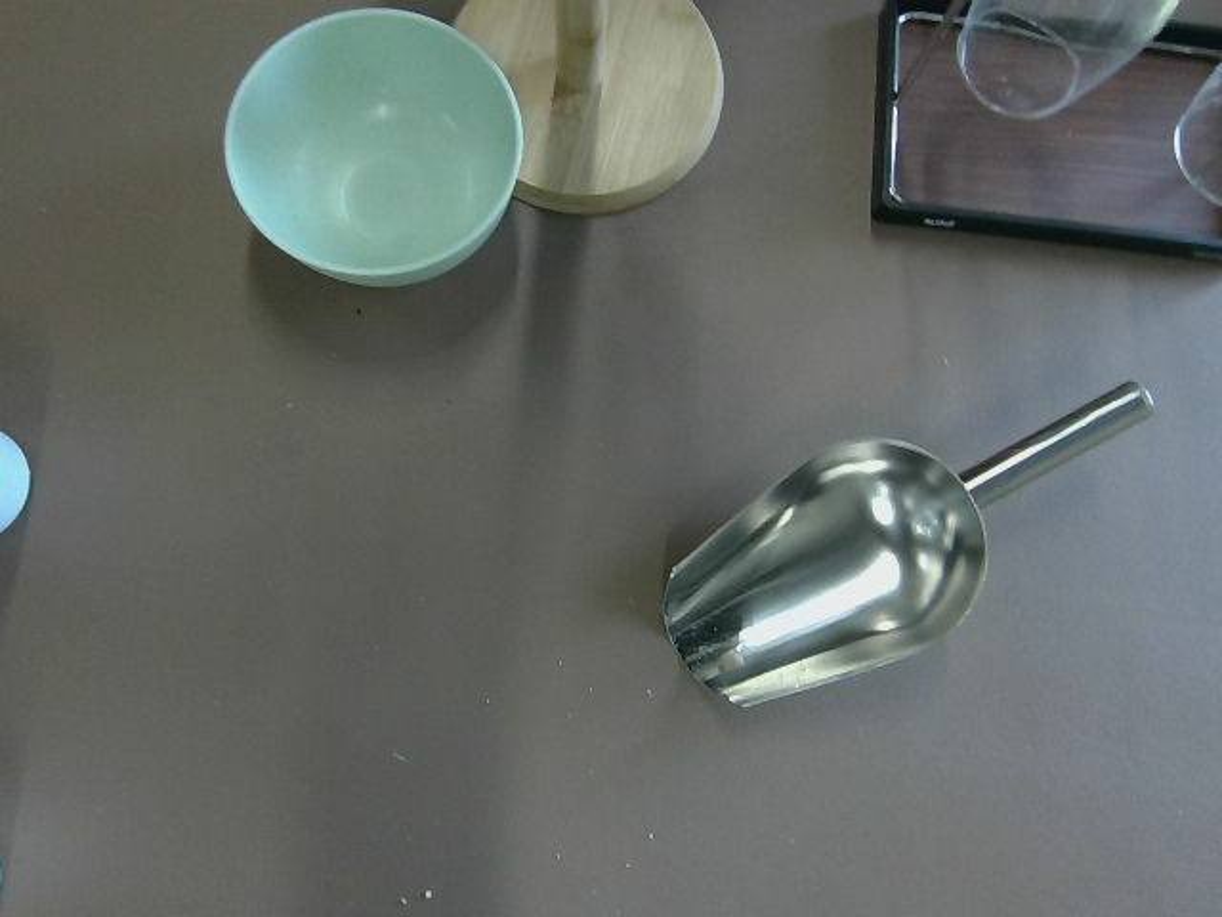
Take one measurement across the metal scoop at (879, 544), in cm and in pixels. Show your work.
Real size: about 20.4 cm
Opposite edges: (695, 674), (1061, 418)
Size in pixels = sqrt((1061 - 695)^2 + (674 - 418)^2) = 447 px
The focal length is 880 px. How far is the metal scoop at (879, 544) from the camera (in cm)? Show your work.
Distance = focal length * real size / size in pixels = 880 * 20.4 / 447 = 40.2 cm
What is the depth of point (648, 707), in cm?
41.4
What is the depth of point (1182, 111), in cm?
49.1
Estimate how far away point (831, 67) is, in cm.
48.9
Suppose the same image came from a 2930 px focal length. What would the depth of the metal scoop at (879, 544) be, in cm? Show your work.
Distance = focal length * real size / size in pixels = 2930 * 20.4 / 447 = 133.7 cm
